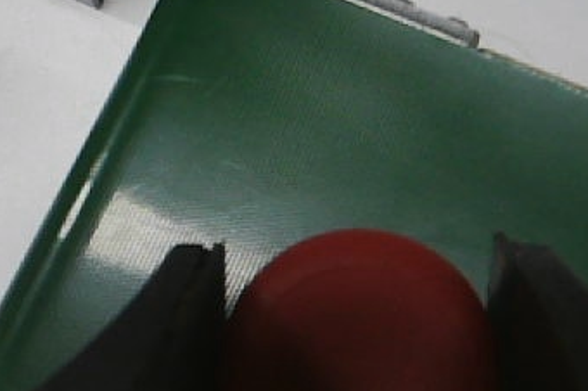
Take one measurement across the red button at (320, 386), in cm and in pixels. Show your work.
Real span ~ 3.7 cm
Opposite edges: (220, 386), (493, 386)
Span in pixels = 493 - 220 = 273 px
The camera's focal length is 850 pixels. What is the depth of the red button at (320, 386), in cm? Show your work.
Depth = focal length * real span / span in pixels = 850 * 3.7 / 273 = 11.5 cm
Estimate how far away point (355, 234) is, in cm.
12.2
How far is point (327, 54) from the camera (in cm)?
20.6
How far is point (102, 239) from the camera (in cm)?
19.5
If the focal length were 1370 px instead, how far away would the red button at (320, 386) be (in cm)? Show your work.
Depth = focal length * real span / span in pixels = 1370 * 3.7 / 273 = 18.6 cm
